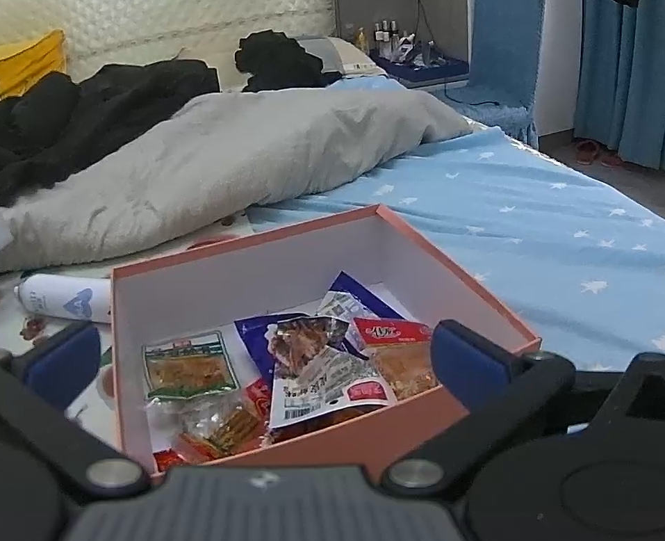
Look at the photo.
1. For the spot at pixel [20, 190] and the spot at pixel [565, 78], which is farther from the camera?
The spot at pixel [565, 78] is the farther one.
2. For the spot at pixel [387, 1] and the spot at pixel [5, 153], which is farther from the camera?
The spot at pixel [387, 1] is the farther one.
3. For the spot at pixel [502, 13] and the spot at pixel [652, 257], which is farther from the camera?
The spot at pixel [502, 13] is the farther one.
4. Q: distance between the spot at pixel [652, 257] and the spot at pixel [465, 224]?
Just about 300 mm.
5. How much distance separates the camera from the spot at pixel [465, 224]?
That's 776 mm.
